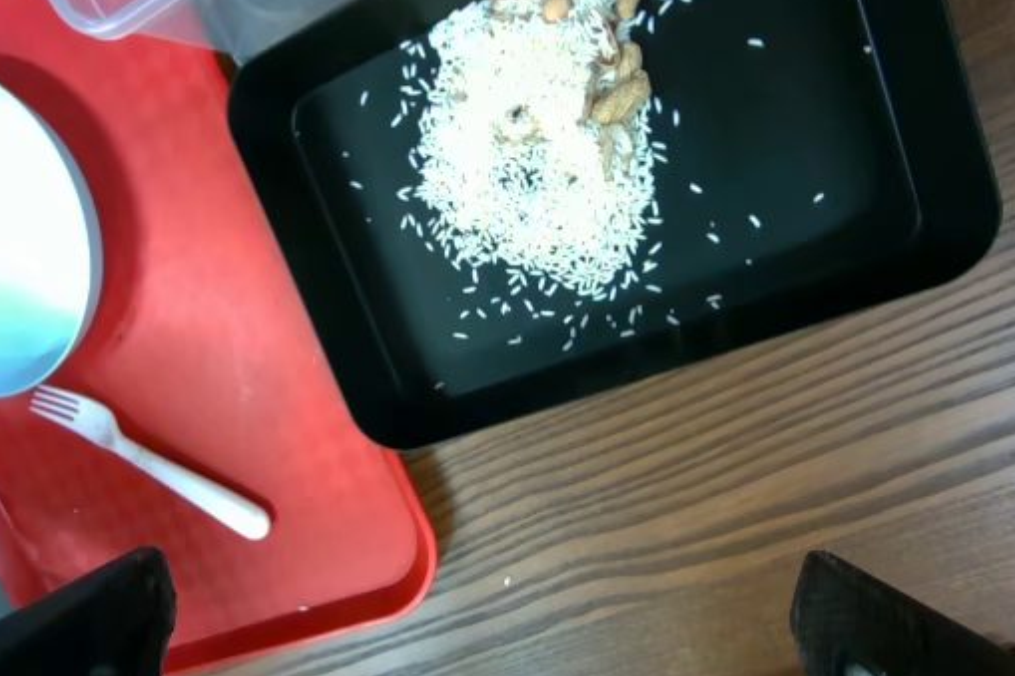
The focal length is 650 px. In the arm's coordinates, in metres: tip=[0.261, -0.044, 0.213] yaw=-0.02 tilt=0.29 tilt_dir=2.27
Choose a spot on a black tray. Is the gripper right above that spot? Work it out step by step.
Black tray: pixel (832, 112)
Where the gripper would land: (576, 322)
Gap right in the picture ≈ 0.102 m
Gap up in the picture ≈ 0.093 m
Picture right, in the arm's axes = (cos(yaw), sin(yaw)) = (cos(-0.02), sin(-0.02)) = (1.000, -0.020)
Picture up, in the arm's axes = (-sin(yaw), cos(yaw)) = (0.020, 1.000)
Move = gap right · picture right + gap up · picture up = 0.102 · (1.000, -0.020) + 0.093 · (0.020, 1.000) = (0.104, 0.091) m
Goal = tip + move = (0.261, -0.044) + (0.104, 0.091) = (0.365, 0.047) m
Length of the move = √(0.104² + 0.091²) = 0.138 m
Lined up (within 0.02 m)? 0.138 ≥ 0.02, so no
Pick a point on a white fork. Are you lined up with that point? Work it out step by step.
White fork: pixel (60, 405)
Where the gripper would land: (576, 322)
Gap right in the picture ≈ -0.303 m
Gap up in the picture ≈ -0.063 m
Picture right, in the arm's axes = (cos(yaw), sin(yaw)) = (cos(-0.02), sin(-0.02)) = (1.000, -0.020)
Picture up, in the arm's axes = (-sin(yaw), cos(yaw)) = (0.020, 1.000)
Move = gap right · picture right + gap up · picture up = -0.303 · (1.000, -0.020) + (-0.063) · (0.020, 1.000) = (-0.304, -0.057) m
Goal = tip + move = (0.261, -0.044) + (-0.304, -0.057) = (-0.043, -0.101) m
Length of the move = √((-0.304)² + (-0.057)²) = 0.309 m
Lined up (within 0.02 m)? 0.309 ≥ 0.02, so no
